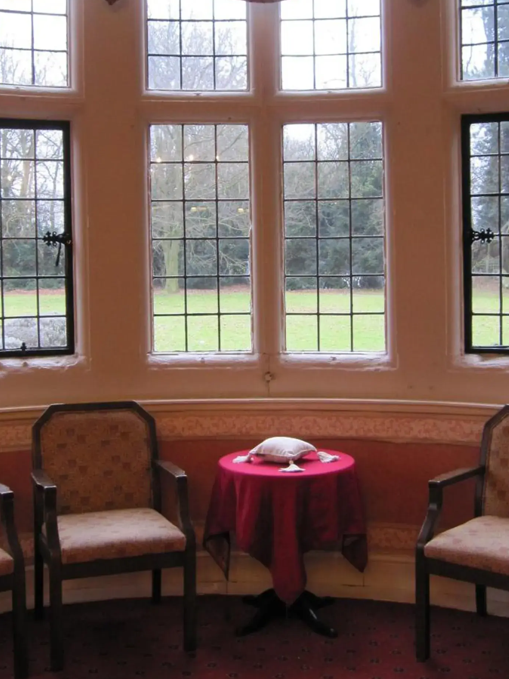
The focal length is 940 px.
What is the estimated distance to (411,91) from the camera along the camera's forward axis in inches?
185

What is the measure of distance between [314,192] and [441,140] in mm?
710

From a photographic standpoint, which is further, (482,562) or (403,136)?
(403,136)

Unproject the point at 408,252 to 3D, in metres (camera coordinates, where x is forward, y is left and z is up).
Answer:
(4.75, -0.78, 0.44)

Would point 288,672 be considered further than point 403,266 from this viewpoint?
No

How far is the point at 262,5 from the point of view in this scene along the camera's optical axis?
15.9 feet

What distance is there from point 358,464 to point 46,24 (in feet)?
9.09

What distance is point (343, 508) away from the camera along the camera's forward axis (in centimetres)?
441

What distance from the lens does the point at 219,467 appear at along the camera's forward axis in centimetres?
447

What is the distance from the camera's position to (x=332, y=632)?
14.1 ft

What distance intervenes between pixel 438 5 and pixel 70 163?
2.03 meters

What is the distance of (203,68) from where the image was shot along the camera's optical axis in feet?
16.2

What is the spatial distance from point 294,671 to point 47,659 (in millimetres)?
1060

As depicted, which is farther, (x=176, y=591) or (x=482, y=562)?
(x=176, y=591)

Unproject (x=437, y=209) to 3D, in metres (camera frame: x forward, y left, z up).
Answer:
(4.69, -0.92, 0.65)

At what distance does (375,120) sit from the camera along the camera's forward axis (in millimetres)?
4818

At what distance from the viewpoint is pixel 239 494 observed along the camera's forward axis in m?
4.30

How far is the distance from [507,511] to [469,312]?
3.38 feet

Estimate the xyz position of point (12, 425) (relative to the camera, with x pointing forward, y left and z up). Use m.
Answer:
(4.70, 1.20, -0.43)

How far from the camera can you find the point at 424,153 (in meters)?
4.69

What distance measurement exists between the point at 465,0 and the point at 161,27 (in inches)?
62.1
